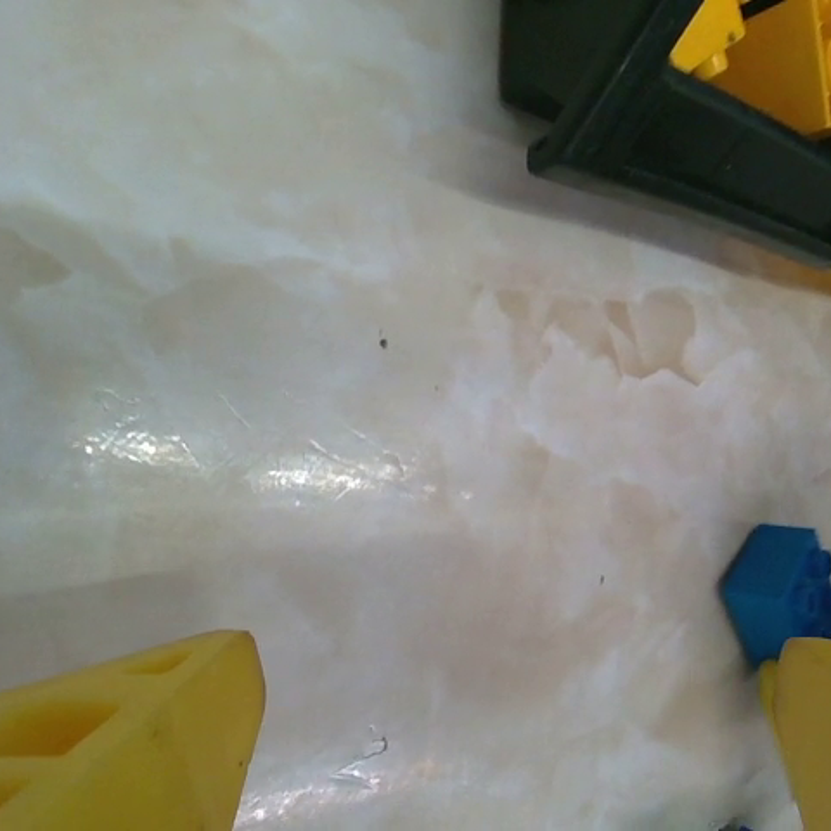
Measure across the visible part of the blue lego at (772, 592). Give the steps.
Actual size ≈ 3.4 cm
Endpoints: (726, 606), (830, 576)
Size in the image = sqrt((830 - 726)^2 + (606 - 576)^2) = 108 px
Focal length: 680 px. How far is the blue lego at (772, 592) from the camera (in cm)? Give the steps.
Depth = focal length * actual size / size in the image = 680 * 3.4 / 108 = 21.4 cm
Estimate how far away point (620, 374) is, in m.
0.187
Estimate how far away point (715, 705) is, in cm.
21.8
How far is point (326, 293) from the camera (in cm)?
13.3
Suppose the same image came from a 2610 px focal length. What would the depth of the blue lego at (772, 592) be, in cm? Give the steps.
Depth = focal length * actual size / size in the image = 2610 * 3.4 / 108 = 82.2 cm
